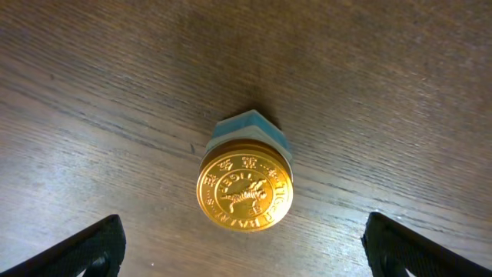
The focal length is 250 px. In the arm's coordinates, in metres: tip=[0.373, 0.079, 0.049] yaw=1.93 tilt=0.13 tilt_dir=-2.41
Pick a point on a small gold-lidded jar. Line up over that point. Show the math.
Small gold-lidded jar: at (244, 195)
Going straight down, the gripper lands at: (245, 213)
Offset right in the picture ~ 0.000 m
Offset up in the picture ~ 0.009 m
Picture right, in the arm's axes = (cos(yaw), sin(yaw)) = (cos(1.93), sin(1.93)) = (-0.352, 0.936)
Picture up, in the arm's axes = (-sin(yaw), cos(yaw)) = (-0.936, -0.352)
Move = offset right * picture right + offset up * picture up = 0.000 * (-0.352, 0.936) + 0.009 * (-0.936, -0.352) = (-0.008, -0.003) m
New position = tip + move = (0.373, 0.079) + (-0.008, -0.003) = (0.365, 0.076) m
Length of the move = sqrt((-0.008)**2 + (-0.003)**2) = 0.009 m
Lined up before moving (within 0.02 m)? 0.009 < 0.02, so yes
